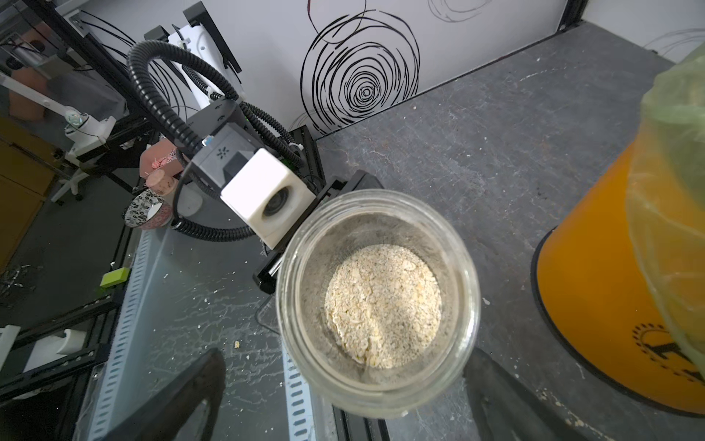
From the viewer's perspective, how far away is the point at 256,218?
0.117 m

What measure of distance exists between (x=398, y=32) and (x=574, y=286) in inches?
22.64

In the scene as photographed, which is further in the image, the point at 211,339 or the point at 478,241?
the point at 211,339

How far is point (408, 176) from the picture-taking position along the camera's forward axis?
20.01 inches

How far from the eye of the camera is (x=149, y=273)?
0.578 metres

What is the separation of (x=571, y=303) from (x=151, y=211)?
2.777 feet

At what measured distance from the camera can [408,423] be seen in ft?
1.046

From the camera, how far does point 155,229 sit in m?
0.650

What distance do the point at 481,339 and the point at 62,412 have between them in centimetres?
75.7

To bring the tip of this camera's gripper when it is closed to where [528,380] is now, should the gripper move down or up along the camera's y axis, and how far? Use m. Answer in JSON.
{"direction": "down", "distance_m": 0.137}

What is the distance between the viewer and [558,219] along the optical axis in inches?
15.28

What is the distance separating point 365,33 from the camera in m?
0.557

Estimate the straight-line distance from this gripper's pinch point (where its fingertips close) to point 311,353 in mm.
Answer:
21

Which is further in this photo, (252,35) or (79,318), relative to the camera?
(79,318)

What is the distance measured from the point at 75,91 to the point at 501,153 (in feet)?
4.948

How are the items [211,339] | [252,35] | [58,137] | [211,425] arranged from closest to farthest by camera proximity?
[211,425] < [211,339] < [252,35] < [58,137]

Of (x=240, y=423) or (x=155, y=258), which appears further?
(x=155, y=258)

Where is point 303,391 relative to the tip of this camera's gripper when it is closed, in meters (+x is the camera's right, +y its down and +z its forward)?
(-0.063, 0.188, 0.271)

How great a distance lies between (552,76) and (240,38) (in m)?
0.668

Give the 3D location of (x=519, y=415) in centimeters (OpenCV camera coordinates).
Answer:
(4.8, 5.0, 6.8)

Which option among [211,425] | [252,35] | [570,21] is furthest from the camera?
[570,21]

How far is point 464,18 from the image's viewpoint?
1.903 ft

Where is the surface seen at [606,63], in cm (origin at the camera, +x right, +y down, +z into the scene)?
(54.1, -30.0, 50.8)

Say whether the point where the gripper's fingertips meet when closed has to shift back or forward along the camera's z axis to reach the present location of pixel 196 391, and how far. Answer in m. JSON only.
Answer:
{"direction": "back", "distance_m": 0.018}

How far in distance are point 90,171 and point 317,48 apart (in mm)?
1275

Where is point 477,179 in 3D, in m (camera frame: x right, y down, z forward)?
(0.249, -0.069, 0.462)

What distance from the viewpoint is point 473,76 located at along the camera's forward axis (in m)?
0.599
